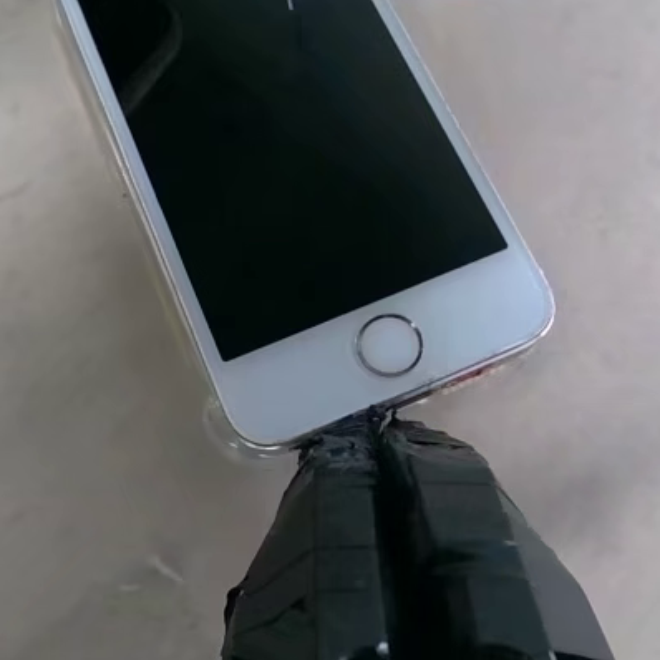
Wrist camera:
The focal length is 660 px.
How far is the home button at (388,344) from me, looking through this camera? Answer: 0.103 metres.
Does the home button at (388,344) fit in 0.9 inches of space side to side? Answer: Yes.
